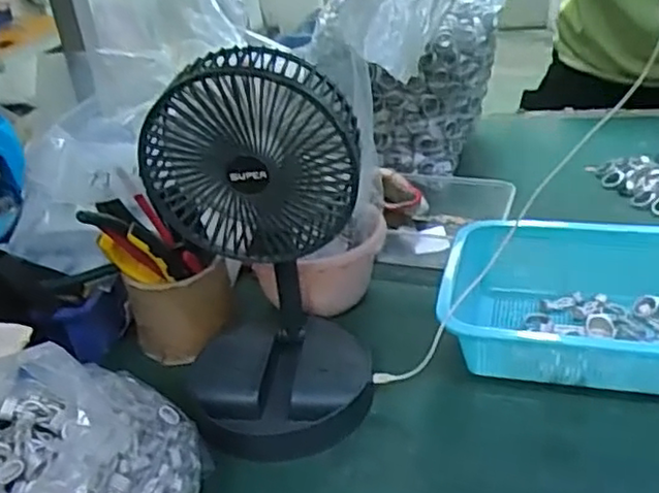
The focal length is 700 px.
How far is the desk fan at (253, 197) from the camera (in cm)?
55.9
